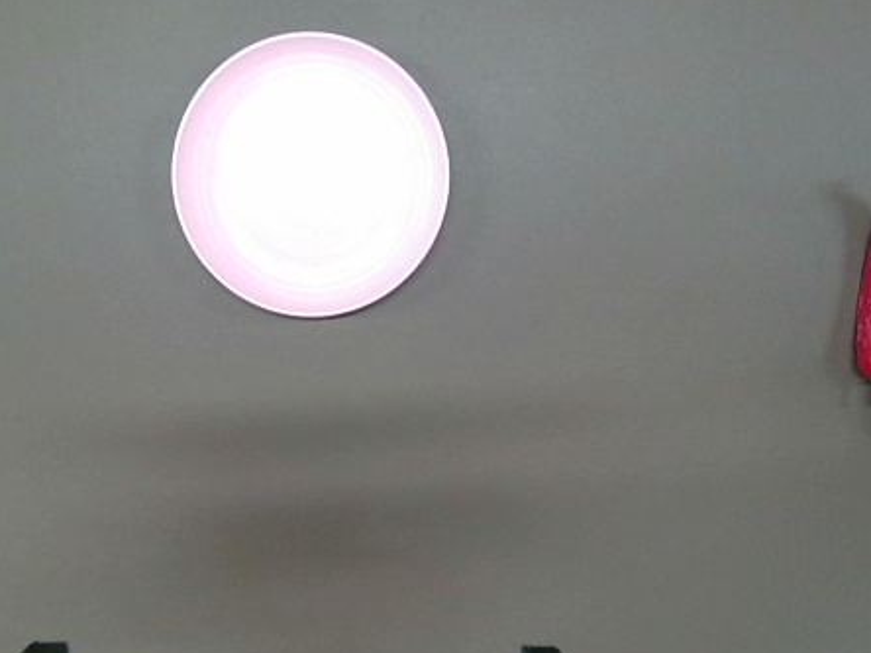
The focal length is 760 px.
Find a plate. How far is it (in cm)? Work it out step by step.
Location: (310, 151)
Opposite edges: (310, 32), (310, 316)
Apparent size = 316 - 32 = 284 px
Physical size: about 20.4 cm
Depth = focal length * physical size / apparent size = 760 * 20.4 / 284 = 54.6 cm
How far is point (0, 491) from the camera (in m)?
0.612
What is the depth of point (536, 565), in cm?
61.3
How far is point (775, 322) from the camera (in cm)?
57.8
